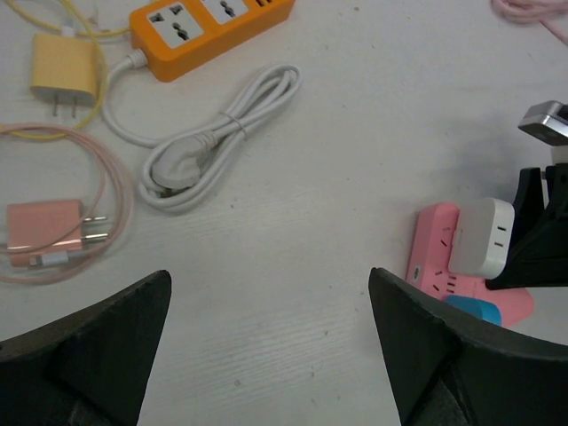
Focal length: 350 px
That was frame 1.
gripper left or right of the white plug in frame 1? left
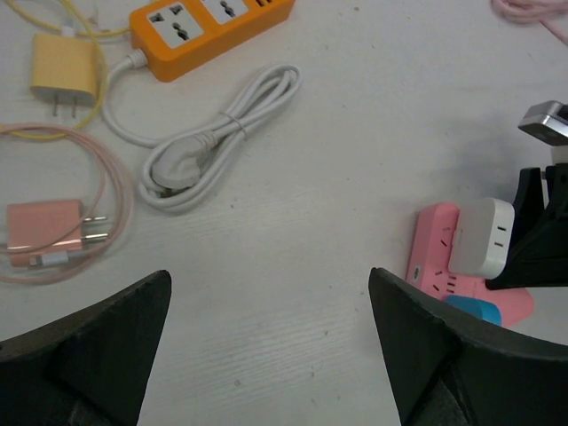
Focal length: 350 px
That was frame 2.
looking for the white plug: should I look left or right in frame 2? right
